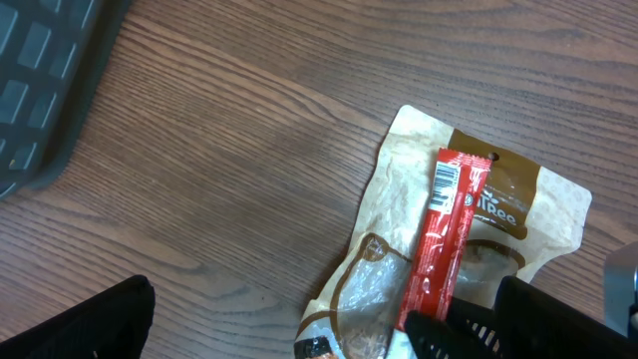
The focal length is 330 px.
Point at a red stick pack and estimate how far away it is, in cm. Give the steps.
Position in the image: (462, 171)
Opposite edges: (420, 239), (462, 249)
Span in the image = √((462 − 420)² + (249 − 239)²) = 43 px
Real span ≈ 2.7 cm
Depth = focal length × real span ÷ span in the image = 330 × 2.7 ÷ 43 = 20.7 cm
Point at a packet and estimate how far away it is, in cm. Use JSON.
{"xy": [532, 204], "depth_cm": 22.8}
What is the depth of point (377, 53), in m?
0.256
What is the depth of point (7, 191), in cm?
23.0
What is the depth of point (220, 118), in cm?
26.3
